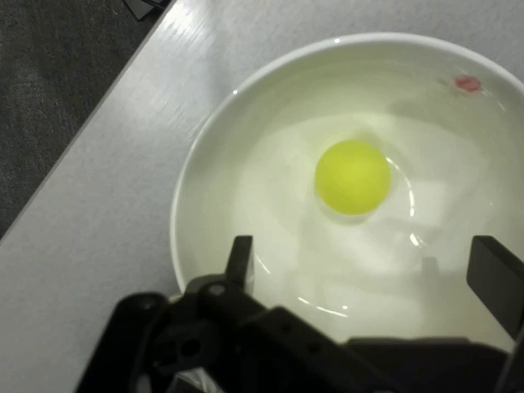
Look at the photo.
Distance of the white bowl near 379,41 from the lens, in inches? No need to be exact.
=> Its depth is about 6in.
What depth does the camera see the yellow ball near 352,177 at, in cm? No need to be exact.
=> 20cm or so.
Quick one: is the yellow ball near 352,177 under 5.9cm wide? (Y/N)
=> Y
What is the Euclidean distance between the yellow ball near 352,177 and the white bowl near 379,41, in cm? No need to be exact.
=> About 7cm apart.
